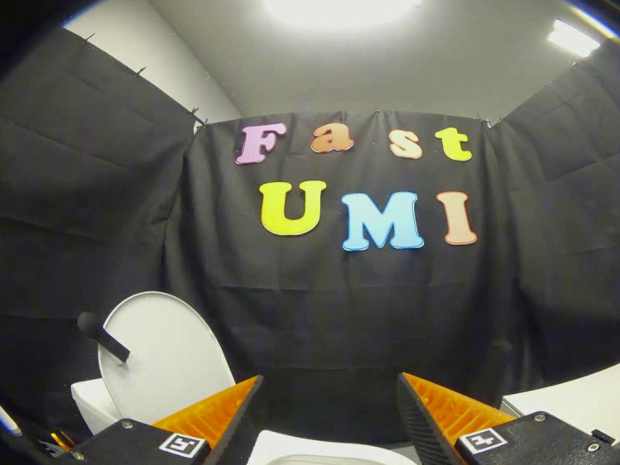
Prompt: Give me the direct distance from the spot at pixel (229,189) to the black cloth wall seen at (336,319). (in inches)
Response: Straight line: 33.1 in.

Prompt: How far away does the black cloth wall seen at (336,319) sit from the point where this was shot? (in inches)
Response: The black cloth wall seen at (336,319) sits about 41.6 in away.

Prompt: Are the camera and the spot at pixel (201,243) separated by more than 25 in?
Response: Yes.

